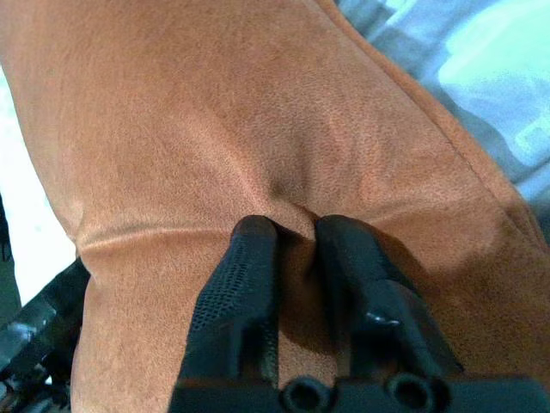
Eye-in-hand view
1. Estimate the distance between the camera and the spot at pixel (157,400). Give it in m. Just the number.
0.097
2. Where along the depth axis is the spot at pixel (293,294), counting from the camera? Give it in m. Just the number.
0.088
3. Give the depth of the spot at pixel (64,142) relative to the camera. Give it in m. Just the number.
0.132
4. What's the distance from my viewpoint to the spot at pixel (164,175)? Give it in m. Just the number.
0.108
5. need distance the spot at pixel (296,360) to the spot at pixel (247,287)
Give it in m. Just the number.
0.030
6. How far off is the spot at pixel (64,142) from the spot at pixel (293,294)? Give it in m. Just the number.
0.106
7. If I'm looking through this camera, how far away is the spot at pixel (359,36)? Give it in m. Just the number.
0.102
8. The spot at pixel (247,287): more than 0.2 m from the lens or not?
no
